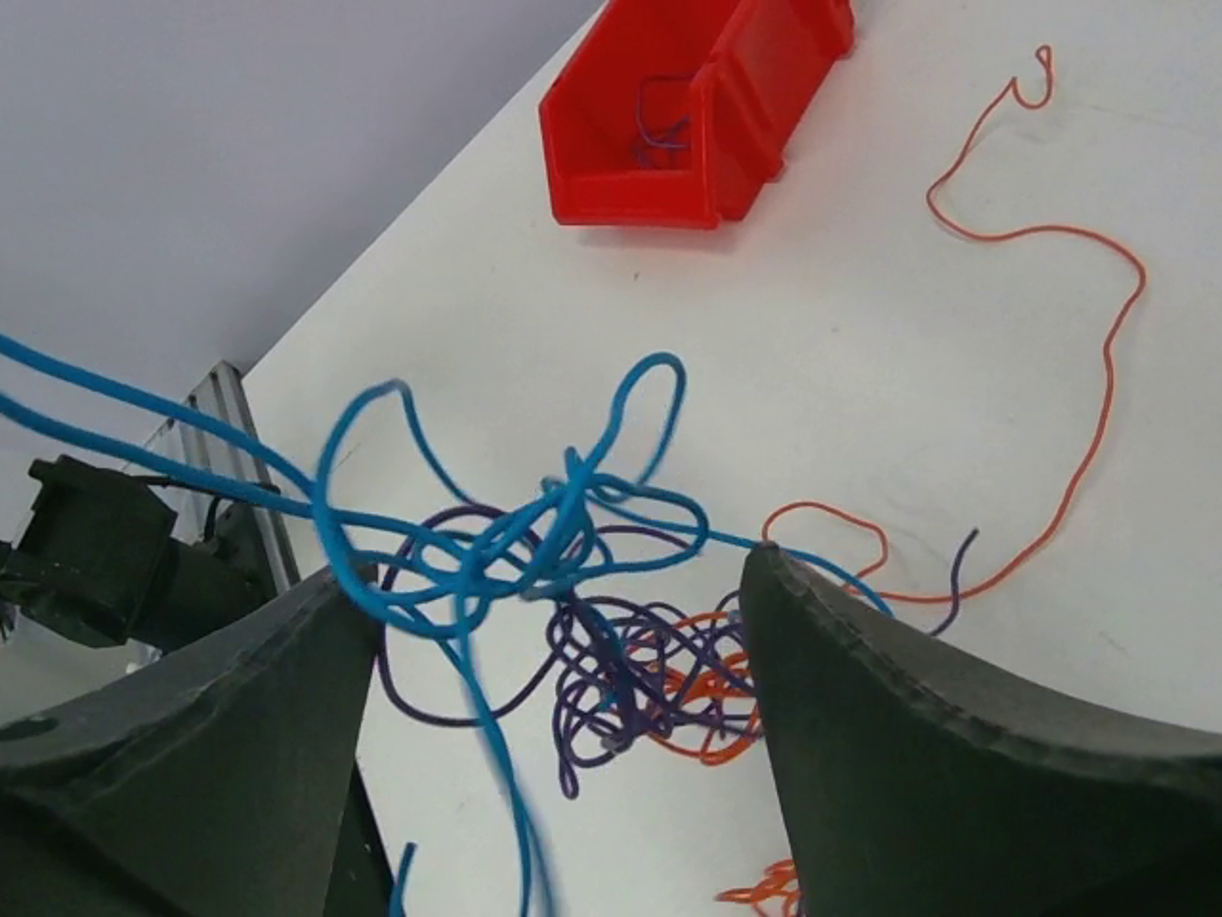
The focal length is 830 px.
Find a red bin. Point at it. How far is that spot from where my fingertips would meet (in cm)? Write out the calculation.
Where the fingertips would meet: pixel (561, 565), depth ~ 14.9 cm
Red bin: pixel (671, 65), depth ~ 49.8 cm
Forward = object depth - fingertip depth = 49.8 - 14.9 = 34.9 cm
Right of the fingertips ~ 6.4 cm
Down from the fingertips ~ -26.1 cm
Total distance = sqrt(forward**2 + right**2 + down**2) = sqrt(34.9**2 + 6.4**2 + (-26.1)**2) = 44.0 cm
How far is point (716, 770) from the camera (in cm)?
29.7
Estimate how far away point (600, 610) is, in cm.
36.0
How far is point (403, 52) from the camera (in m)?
0.67
